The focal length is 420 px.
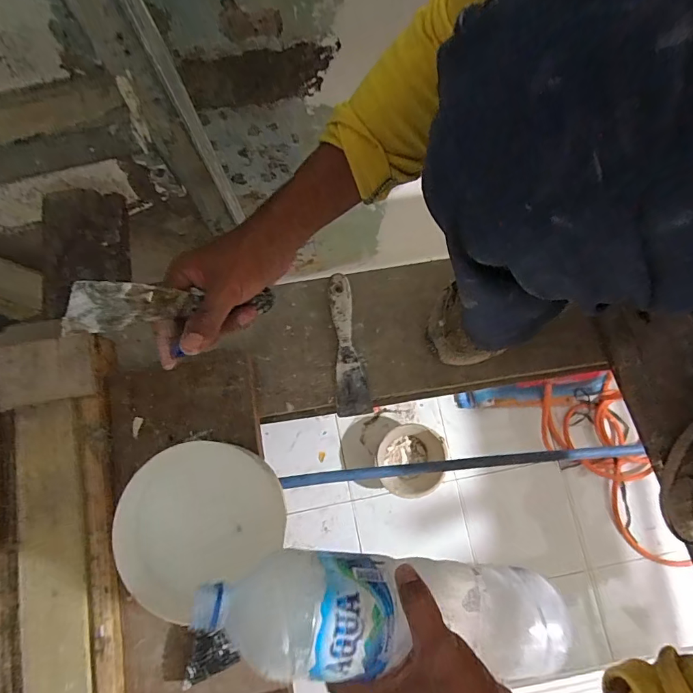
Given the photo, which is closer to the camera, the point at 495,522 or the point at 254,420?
the point at 254,420

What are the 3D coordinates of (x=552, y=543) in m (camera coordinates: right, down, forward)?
(0.801, 0.766, 1.641)

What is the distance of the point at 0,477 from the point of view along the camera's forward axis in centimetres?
49.8

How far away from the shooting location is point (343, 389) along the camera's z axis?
56.0 cm

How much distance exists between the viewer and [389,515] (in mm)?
1640

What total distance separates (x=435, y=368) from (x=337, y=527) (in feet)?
4.118

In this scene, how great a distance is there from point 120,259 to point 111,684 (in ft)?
1.869

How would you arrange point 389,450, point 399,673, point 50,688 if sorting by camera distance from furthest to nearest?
point 389,450
point 50,688
point 399,673

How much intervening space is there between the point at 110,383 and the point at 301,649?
40.3cm

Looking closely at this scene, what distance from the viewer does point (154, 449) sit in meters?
0.517

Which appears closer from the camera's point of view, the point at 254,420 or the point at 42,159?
the point at 42,159

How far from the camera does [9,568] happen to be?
1.586 ft

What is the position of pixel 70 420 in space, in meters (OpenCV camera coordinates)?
(-0.329, 0.088, 0.504)

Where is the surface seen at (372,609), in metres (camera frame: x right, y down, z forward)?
(0.020, 0.195, 0.313)

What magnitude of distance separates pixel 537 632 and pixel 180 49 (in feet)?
2.421

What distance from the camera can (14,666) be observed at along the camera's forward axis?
1.533 ft

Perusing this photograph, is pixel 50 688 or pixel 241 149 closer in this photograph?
pixel 50 688

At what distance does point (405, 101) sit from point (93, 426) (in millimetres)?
492

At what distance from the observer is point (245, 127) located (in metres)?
0.682

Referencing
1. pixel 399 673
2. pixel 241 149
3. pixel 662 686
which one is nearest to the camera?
pixel 662 686

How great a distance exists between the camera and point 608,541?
161.9cm

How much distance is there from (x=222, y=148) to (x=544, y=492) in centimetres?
165.5

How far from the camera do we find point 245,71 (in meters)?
0.579
